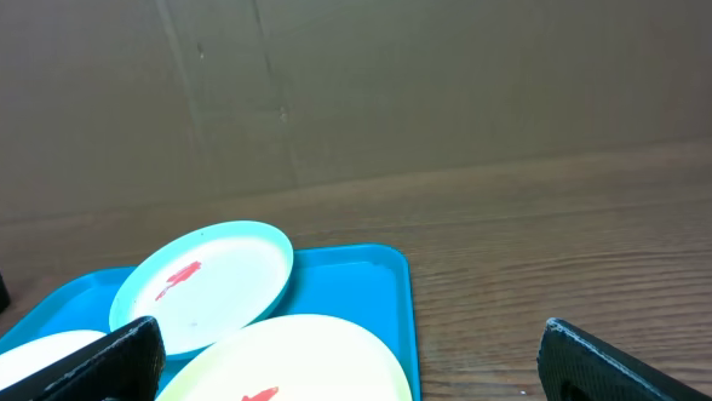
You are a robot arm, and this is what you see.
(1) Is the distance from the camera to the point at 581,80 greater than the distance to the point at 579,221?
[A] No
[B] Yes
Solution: B
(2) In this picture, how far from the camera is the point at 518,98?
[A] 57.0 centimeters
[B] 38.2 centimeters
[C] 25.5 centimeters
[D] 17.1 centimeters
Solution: A
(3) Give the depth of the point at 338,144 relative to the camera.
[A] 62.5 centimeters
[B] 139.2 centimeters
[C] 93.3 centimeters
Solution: A
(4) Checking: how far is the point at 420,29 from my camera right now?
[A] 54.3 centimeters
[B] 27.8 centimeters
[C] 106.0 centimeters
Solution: A
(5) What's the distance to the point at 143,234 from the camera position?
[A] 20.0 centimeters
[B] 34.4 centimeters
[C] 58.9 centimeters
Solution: C
